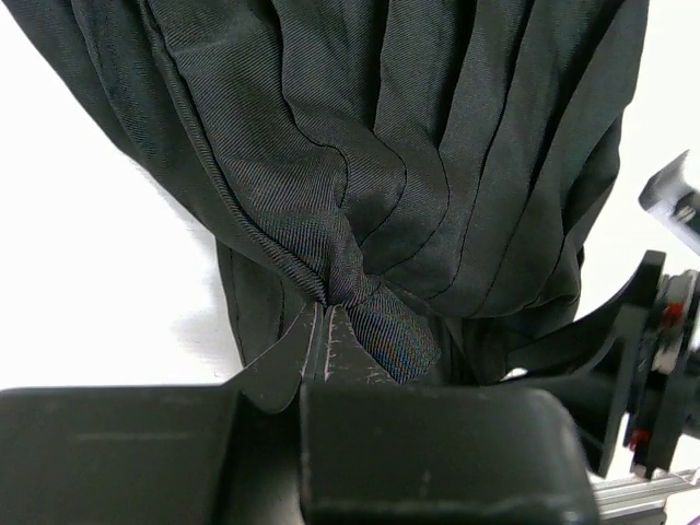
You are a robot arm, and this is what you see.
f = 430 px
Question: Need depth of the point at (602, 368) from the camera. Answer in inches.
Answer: It's 8.4 in away.

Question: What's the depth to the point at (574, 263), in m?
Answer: About 0.301 m from the camera.

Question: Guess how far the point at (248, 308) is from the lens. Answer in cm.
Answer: Looks like 24.3 cm.

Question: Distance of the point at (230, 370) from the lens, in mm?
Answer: Roughly 279 mm from the viewpoint.

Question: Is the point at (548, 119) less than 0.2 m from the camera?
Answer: No

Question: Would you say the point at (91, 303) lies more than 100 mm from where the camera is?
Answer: Yes

